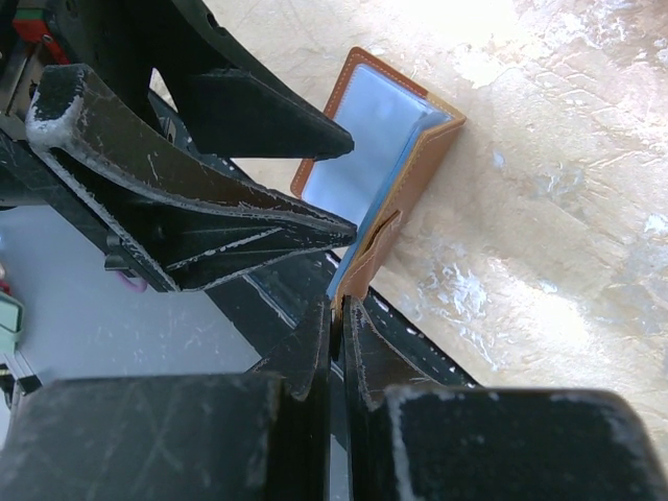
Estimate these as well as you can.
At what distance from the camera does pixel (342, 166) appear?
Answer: Approx. 9.9 in
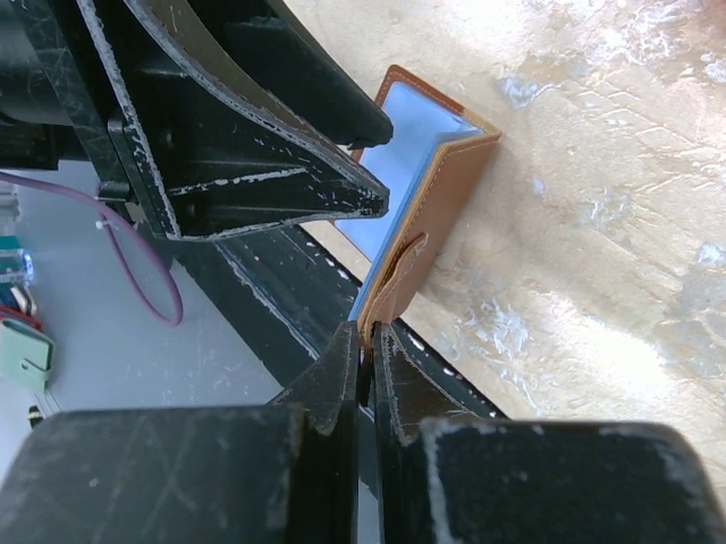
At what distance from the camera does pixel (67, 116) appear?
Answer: Approx. 5.7 in
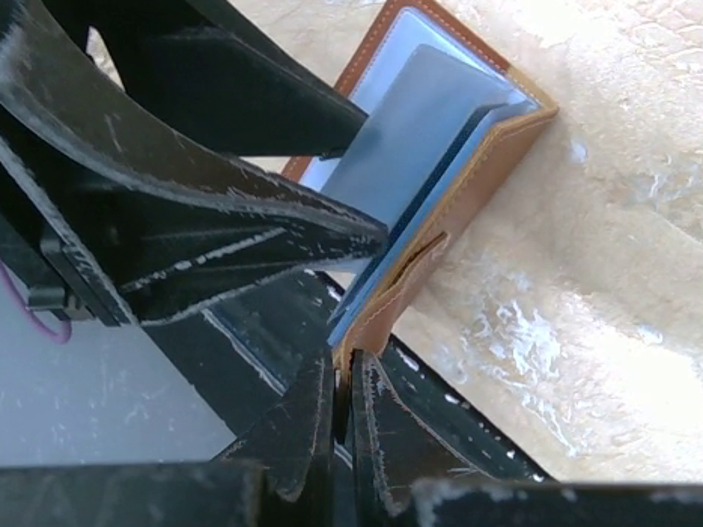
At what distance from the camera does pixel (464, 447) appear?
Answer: Approx. 9.9 in
